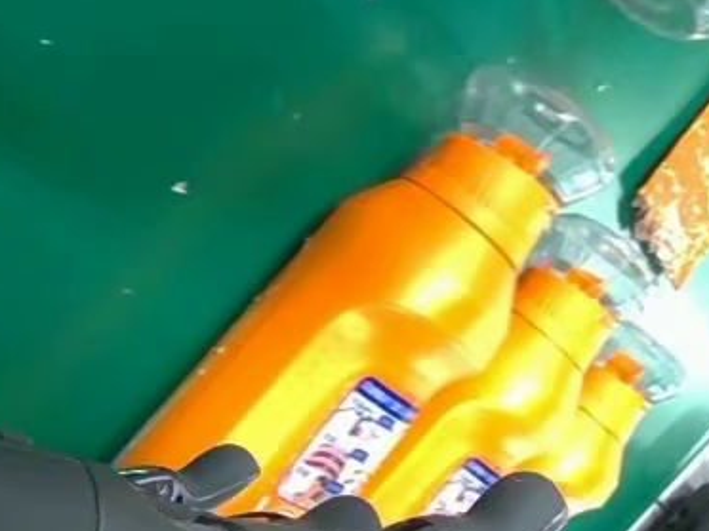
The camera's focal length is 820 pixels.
Depth estimate for the spot at (x=33, y=195), please. Use m. Reply in plain English.
=> 0.249m or so.
Find the distance between the spot at (x=16, y=160) and the spot at (x=143, y=147). Use m. Reply in plain English.
=> 0.040m
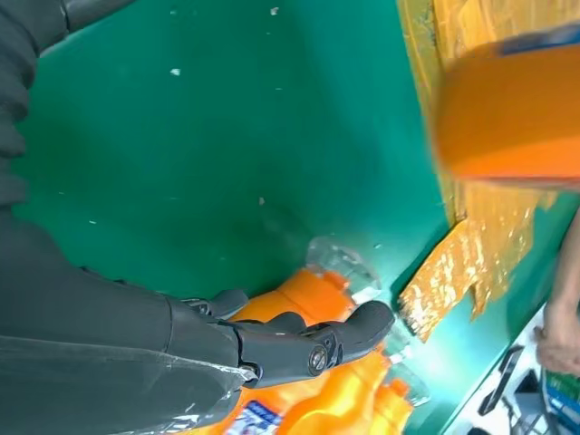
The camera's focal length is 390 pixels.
Depth estimate for the spot at (x=305, y=143), please. Use m. Reply in plain English.
=> 0.289m or so.
Find the distance between the spot at (x=257, y=108) and the spot at (x=208, y=232). Use m. Reply in plain English.
=> 0.089m
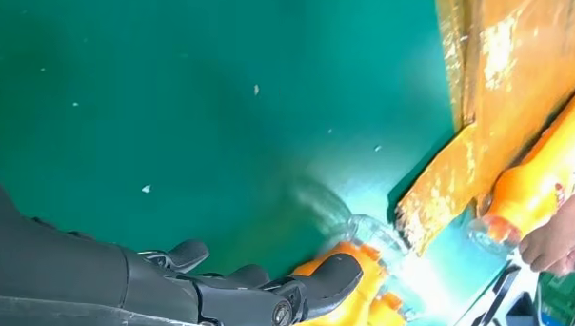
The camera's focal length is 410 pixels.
Depth estimate for the spot at (x=244, y=40), please. Use m. Reply in plain English.
=> 0.246m or so.
Find the distance between the spot at (x=466, y=130) and the spot at (x=244, y=40). Use m. Reply in plain English.
=> 0.314m
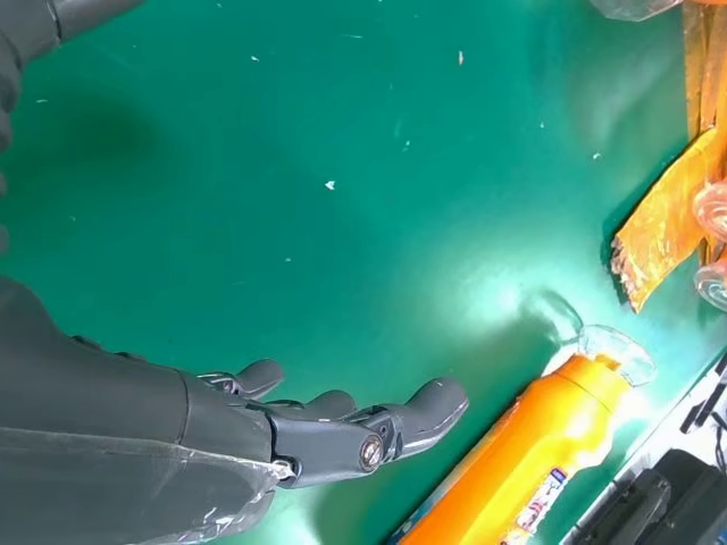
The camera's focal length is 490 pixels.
Depth estimate for the spot at (x=393, y=150), please. Use m. Reply in plain English.
=> 0.252m or so.
Find the distance between the spot at (x=520, y=493) and the spot at (x=159, y=206). Use m. Reply in plain English.
=> 0.334m
